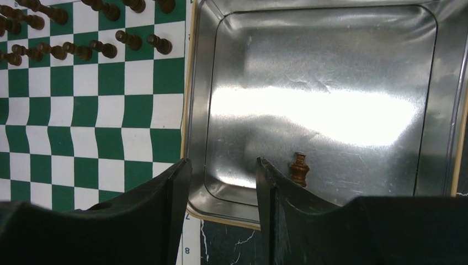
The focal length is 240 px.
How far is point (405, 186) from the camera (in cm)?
19.3
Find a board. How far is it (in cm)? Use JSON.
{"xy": [91, 111], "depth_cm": 27.8}
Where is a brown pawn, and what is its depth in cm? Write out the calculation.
Position in the image: (131, 40)
Endpoints: (116, 33), (141, 45)
Size in pixels = √((141 - 116)² + (45 - 33)²) = 28 px
Physical size ≈ 2.7 cm
Distance = focal length · physical size / size in pixels = 240 · 2.7 / 28 = 23.1 cm
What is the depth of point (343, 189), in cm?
20.6
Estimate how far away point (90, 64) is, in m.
0.276
